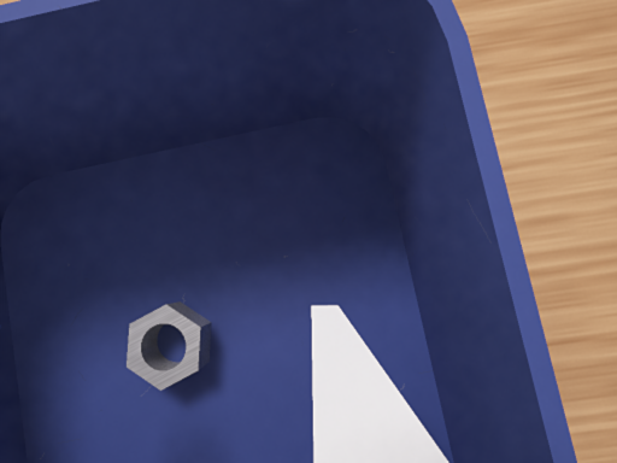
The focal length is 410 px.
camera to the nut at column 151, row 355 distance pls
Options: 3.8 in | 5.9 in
5.9 in
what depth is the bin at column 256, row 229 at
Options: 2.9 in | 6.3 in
6.3 in
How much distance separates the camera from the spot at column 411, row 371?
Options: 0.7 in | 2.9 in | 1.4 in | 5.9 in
5.9 in
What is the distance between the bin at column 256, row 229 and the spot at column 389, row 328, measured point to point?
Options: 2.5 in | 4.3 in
2.5 in
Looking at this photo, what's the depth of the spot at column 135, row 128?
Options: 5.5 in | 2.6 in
5.5 in
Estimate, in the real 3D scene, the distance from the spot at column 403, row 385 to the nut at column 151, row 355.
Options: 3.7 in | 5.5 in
3.7 in
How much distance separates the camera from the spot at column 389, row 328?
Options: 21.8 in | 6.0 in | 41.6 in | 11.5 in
6.0 in
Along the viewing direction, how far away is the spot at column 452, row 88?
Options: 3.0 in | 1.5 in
3.0 in
